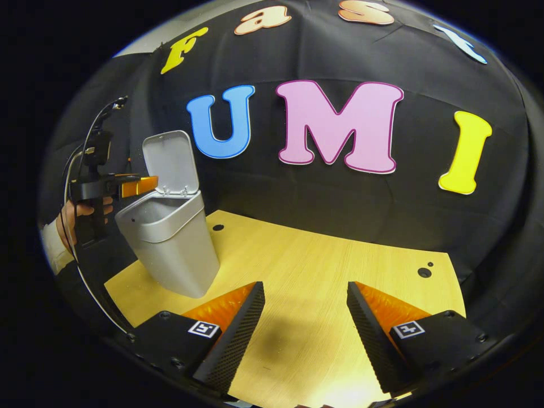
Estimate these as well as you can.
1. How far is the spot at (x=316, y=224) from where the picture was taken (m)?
0.677 metres.
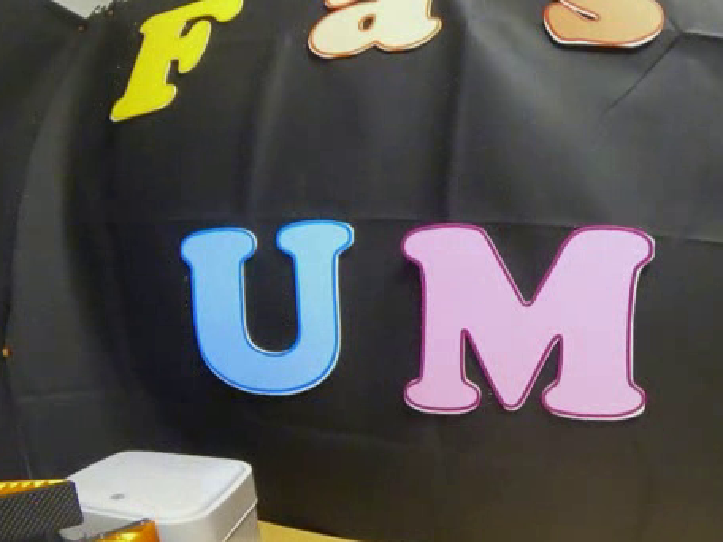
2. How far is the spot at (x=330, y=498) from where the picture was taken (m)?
0.825 metres.
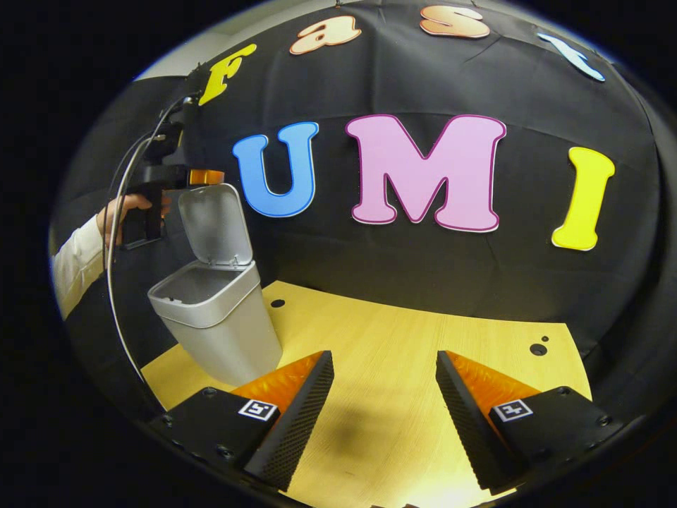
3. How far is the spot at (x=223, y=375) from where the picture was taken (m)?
0.388 metres.
